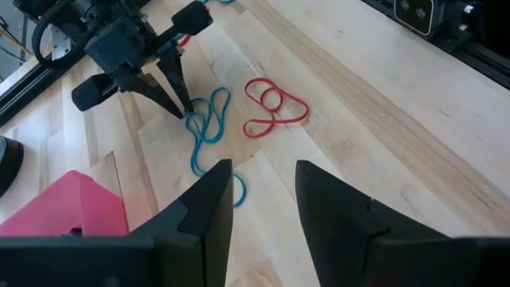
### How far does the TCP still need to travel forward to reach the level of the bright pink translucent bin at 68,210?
0.208 m

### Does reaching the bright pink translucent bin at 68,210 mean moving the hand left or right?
left

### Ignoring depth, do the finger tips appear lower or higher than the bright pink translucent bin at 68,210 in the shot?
higher

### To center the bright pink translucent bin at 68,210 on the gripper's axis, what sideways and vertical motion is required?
0.214 m left, then 0.170 m down

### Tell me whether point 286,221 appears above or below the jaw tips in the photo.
below

